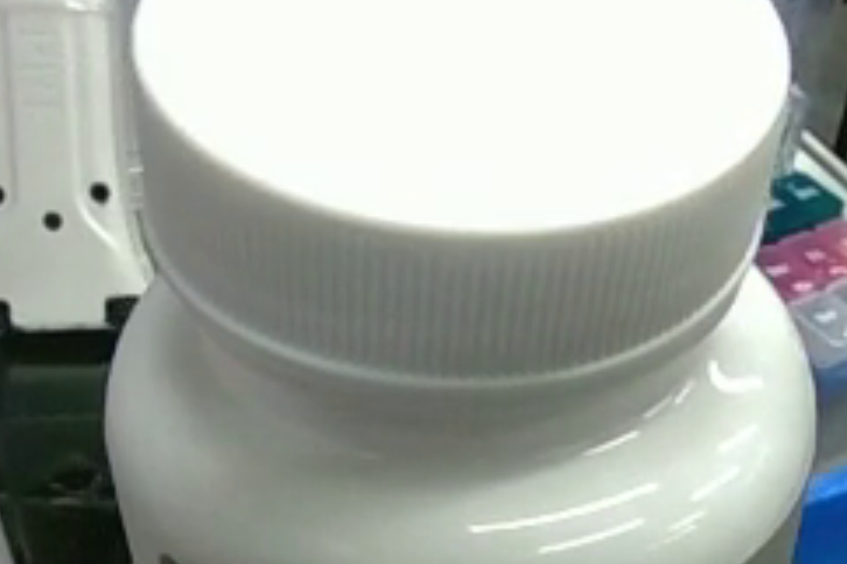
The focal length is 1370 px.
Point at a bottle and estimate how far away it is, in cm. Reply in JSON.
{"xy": [463, 397], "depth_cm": 7.4}
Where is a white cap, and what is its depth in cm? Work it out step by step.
Position in the image: (456, 127)
Opposite edges: (138, 126), (775, 126)
Size in pixels = 775 - 138 = 637 px
Physical size ~ 3.5 cm
Distance from the camera = focal length * physical size / size in pixels = 1370 * 3.5 / 637 = 7.5 cm
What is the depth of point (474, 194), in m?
0.07
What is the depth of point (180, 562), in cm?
8.8
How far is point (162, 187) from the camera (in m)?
0.08
